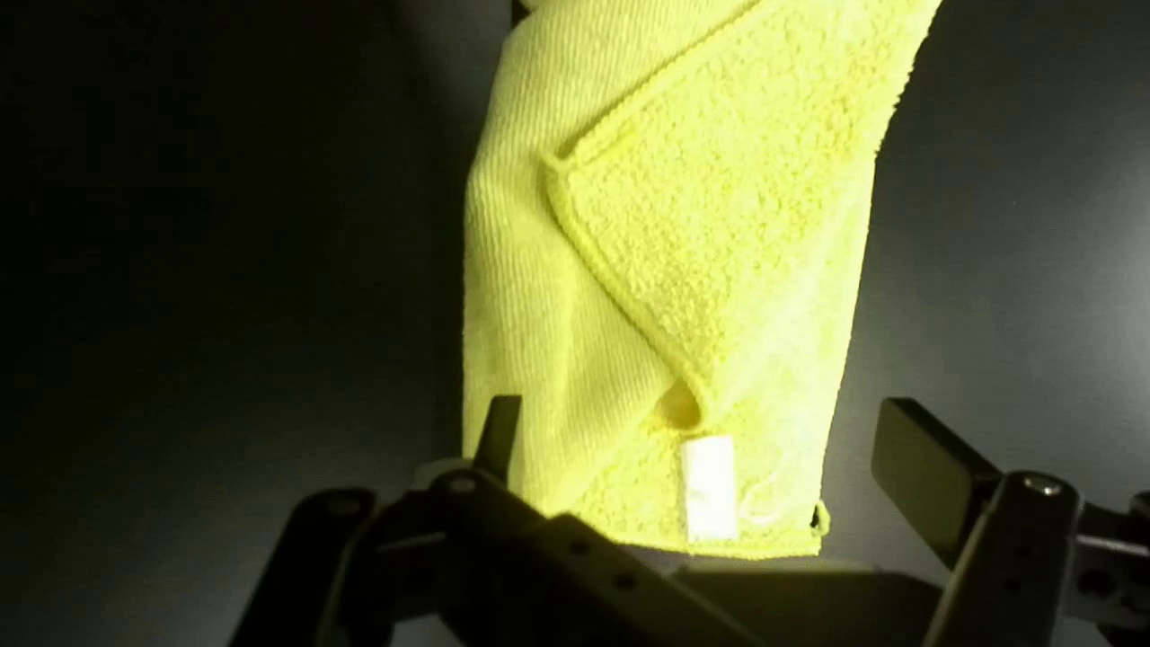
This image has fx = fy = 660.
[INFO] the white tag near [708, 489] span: 0.038 m
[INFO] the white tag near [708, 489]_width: 0.019 m
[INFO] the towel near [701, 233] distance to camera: 0.211 m
